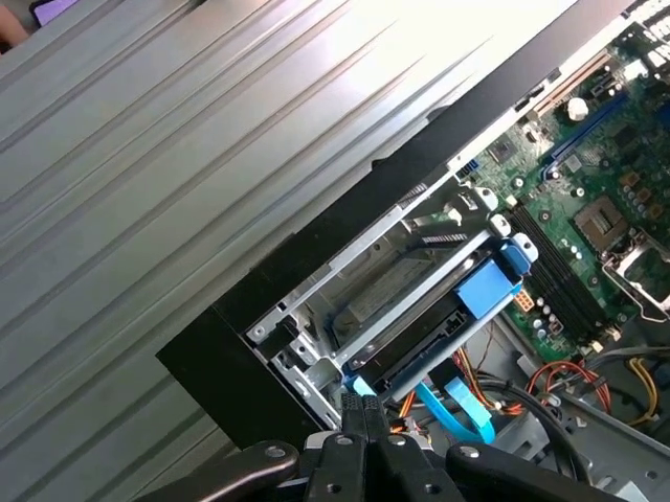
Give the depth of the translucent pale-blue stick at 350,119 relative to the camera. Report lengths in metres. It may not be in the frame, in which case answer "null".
null
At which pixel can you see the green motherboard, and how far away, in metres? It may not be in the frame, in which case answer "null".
586,209, 0.372m
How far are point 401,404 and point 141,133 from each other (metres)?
Around 0.308m.
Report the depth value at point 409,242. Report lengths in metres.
Around 0.372m.
